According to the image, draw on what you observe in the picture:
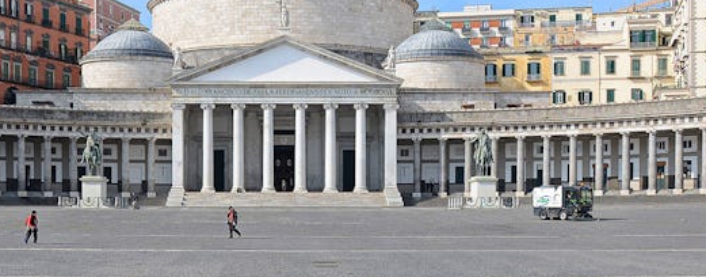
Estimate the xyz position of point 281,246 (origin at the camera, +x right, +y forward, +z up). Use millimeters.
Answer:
(-2247, 41939, -3357)

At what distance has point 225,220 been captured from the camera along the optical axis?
196ft

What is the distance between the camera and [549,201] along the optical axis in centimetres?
5900

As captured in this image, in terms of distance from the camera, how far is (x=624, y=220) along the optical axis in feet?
188

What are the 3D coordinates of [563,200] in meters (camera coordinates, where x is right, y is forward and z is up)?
(9.08, 58.80, -2.66)

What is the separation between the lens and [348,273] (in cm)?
3147

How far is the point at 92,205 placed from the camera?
78.1m

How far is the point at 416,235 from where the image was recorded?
47.9m

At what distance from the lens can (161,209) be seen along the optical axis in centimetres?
7509

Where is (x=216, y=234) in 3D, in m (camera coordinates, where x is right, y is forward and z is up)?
(-4.98, 48.70, -3.47)

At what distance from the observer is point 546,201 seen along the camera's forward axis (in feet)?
194

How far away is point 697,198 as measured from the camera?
78.0 metres
